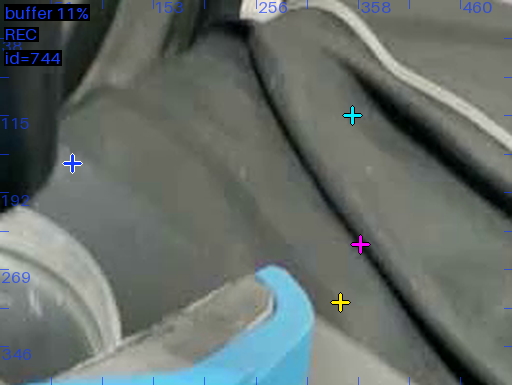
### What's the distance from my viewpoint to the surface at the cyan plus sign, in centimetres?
Roughly 60.7 centimeters from the viewpoint.

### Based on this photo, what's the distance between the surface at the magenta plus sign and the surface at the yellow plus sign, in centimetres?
Roughly 4.9 centimeters in a straight line.

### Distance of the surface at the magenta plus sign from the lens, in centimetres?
It's about 52.8 centimeters away.

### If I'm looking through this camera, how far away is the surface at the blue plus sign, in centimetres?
About 25.9 centimeters.

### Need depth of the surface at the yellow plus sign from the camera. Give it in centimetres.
Looks like 49.4 centimeters.

